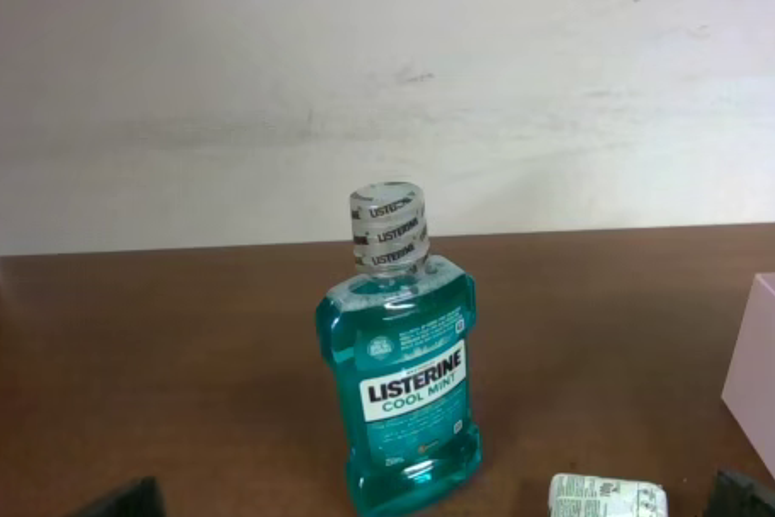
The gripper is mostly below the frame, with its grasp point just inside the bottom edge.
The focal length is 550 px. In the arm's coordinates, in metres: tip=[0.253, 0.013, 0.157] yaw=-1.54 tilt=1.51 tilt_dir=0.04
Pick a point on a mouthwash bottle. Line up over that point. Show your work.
Mouthwash bottle: at (398, 312)
Going straight down, the gripper lands: below the picture
Offset right in the picture ≈ -0.020 m
Offset up in the picture ≈ 0.140 m
Picture right, in the arm's axes = (cos(yaw), sin(yaw)) = (cos(-1.54), sin(-1.54)) = (0.031, -1.000)
Picture up, in the arm's axes = (-sin(yaw), cos(yaw)) = (1.000, 0.031)
Move = offset right · picture right + offset up · picture up = -0.020 · (0.031, -1.000) + 0.140 · (1.000, 0.031) = (0.139, 0.024) m
New position = tip + move = (0.253, 0.013) + (0.139, 0.024) = (0.392, 0.037) m
Length of the move = √(0.139² + 0.024²) = 0.141 m
Lined up before the move (within 0.02 m)? 0.141 ≥ 0.02, so no
